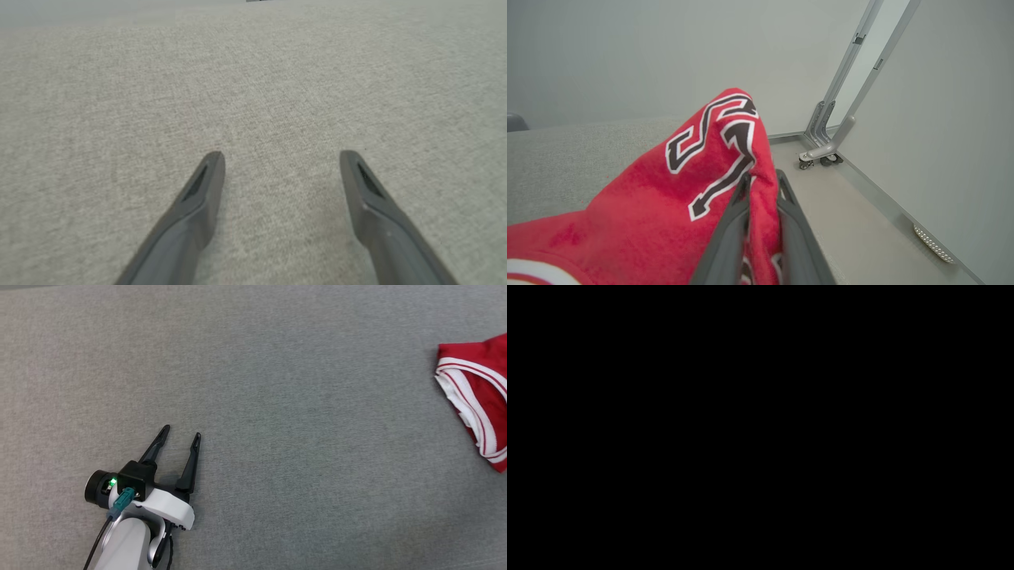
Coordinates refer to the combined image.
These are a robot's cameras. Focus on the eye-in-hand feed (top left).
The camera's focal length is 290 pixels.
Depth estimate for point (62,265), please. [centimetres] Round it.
9cm.
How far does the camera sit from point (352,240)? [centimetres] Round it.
10cm.
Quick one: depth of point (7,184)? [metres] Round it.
0.12m.
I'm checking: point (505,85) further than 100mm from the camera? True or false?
True.
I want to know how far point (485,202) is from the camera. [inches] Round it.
4in.
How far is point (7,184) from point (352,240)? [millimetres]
127mm.
